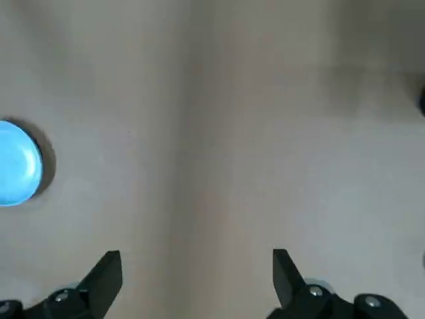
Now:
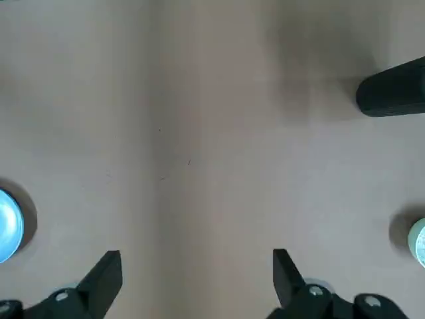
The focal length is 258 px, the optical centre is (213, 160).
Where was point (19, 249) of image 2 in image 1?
[37, 193]
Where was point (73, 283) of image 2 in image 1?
[80, 238]
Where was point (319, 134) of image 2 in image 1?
[365, 132]
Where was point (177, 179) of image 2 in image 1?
[201, 153]
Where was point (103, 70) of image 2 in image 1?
[143, 24]
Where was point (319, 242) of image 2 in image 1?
[340, 249]
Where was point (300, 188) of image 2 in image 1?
[332, 188]
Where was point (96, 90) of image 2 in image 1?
[133, 45]
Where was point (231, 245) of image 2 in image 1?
[244, 233]
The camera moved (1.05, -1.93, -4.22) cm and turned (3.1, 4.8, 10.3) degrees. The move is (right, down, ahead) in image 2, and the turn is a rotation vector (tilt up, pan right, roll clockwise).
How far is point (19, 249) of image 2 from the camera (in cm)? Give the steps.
In image 1: (37, 193)
Lens distortion: small
With the camera's turn undone = (37, 193) rotated by (-3.1, -4.8, -10.3) degrees = (12, 245)
Parallax in x = 12 - 19 = -7 px, too small to triangulate
Depth ≈ 61.1 cm
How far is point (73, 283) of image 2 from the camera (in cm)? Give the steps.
In image 1: (80, 238)
Lens distortion: small
With the camera's turn undone = (80, 238) rotated by (-3.1, -4.8, -10.3) degrees = (67, 284)
Parallax in x = 67 - 73 = -6 px, too small to triangulate
Depth ≈ 62.0 cm
